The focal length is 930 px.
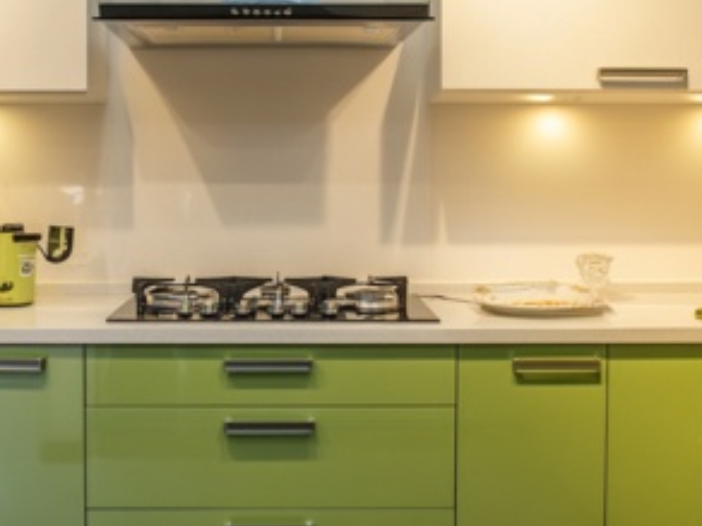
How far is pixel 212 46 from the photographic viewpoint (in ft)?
8.74

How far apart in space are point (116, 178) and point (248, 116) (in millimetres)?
430

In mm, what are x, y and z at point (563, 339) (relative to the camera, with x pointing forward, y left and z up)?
(2210, -489, -177)

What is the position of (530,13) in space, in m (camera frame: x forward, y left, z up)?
(2.41, -0.45, 0.64)

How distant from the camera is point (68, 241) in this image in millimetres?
2653

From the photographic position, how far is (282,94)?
2.70 meters

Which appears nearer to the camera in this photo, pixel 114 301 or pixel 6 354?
pixel 6 354

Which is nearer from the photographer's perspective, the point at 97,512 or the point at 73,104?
the point at 97,512

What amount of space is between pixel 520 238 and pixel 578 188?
0.23 metres

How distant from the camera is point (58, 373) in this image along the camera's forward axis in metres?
2.11

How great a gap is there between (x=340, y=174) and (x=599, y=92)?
749mm

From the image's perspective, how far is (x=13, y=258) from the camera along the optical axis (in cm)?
243

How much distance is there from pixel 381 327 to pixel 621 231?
3.30 feet

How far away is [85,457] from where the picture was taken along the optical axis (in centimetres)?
213

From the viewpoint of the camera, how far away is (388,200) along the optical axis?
9.03 feet

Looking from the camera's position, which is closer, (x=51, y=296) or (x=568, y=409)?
(x=568, y=409)

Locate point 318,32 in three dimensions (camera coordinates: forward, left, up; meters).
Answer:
(2.43, 0.09, 0.61)

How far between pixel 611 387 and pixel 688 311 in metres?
0.43

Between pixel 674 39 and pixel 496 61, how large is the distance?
18.1 inches

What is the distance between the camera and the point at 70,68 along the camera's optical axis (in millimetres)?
2316

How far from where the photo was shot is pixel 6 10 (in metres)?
2.29
